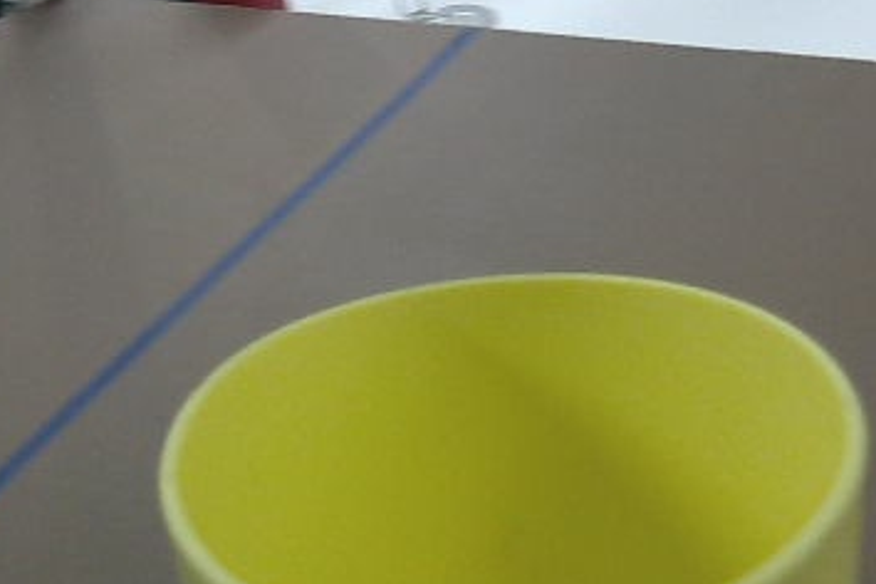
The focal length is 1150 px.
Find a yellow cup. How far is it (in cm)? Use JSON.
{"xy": [513, 491], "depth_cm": 15.4}
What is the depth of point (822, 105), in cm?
49.1
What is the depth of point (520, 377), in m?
0.15
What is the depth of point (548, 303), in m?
0.15
